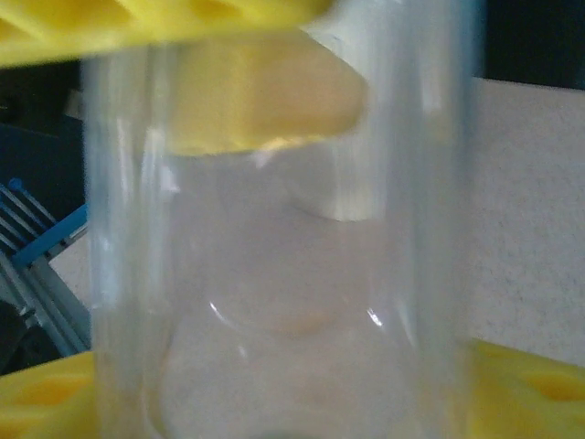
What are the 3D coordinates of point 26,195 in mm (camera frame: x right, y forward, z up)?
(-449, 596, 47)

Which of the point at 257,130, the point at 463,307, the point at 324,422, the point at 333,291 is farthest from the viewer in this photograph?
the point at 333,291

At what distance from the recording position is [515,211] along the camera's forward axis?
0.424 metres

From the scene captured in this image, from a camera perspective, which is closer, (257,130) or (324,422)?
(257,130)

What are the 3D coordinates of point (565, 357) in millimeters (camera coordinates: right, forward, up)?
(237, 309, -117)

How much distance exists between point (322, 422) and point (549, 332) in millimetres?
224

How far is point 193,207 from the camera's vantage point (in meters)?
0.570

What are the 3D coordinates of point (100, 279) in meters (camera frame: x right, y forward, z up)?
(-0.275, 0.505, -0.080)

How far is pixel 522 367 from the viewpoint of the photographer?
7.2cm

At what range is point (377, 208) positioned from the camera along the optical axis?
0.457 metres

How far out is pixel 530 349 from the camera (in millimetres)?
319

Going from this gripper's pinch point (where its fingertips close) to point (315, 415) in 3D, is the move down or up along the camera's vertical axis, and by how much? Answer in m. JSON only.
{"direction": "down", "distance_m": 0.140}

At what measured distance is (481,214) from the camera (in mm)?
433

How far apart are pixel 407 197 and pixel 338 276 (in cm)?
13.8

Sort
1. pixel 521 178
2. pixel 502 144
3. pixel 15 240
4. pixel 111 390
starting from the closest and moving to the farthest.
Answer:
pixel 111 390 < pixel 521 178 < pixel 502 144 < pixel 15 240

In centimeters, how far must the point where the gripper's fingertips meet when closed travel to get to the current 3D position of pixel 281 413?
27.7

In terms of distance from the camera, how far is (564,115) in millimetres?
519

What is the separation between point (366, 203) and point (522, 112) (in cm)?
31.3

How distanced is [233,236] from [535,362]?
45.0cm

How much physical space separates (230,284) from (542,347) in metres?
0.330

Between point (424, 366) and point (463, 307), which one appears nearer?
point (424, 366)

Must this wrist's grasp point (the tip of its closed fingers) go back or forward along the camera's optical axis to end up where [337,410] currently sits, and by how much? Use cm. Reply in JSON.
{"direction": "forward", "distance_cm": 22.8}

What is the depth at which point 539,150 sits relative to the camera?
0.483 meters

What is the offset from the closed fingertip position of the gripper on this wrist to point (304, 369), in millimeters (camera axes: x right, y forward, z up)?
(9, 260, -111)

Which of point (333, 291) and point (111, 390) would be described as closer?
point (111, 390)

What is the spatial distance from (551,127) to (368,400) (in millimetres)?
464

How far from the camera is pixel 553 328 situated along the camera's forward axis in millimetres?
327
